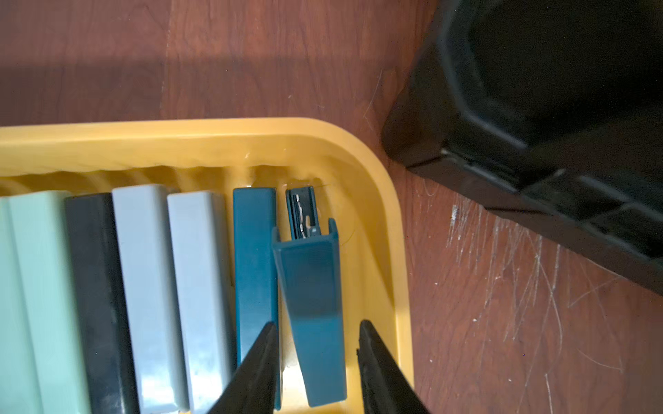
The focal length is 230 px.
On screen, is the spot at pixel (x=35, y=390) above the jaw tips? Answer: No.
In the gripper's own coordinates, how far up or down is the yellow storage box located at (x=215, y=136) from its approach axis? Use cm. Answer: 6.5 cm up.
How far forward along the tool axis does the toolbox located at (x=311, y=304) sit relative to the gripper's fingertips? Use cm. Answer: About 2.3 cm.
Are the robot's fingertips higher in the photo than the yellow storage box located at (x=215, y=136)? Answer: No.
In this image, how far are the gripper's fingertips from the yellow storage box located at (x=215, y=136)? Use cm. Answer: About 9.8 cm.
